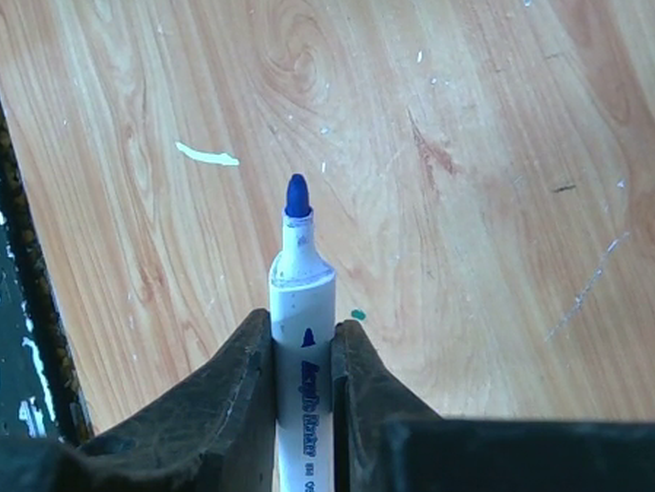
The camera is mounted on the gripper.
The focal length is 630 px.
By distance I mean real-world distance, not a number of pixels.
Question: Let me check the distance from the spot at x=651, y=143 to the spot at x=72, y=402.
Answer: ~28.1 cm

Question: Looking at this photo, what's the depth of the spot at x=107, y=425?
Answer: The spot at x=107, y=425 sits about 30.1 cm away.

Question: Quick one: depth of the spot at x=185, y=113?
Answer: 27.4 cm.

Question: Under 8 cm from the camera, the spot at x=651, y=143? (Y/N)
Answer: N.

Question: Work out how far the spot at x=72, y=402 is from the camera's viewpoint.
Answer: Roughly 31.3 cm from the viewpoint.

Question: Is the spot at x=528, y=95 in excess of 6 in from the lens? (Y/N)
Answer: Y.

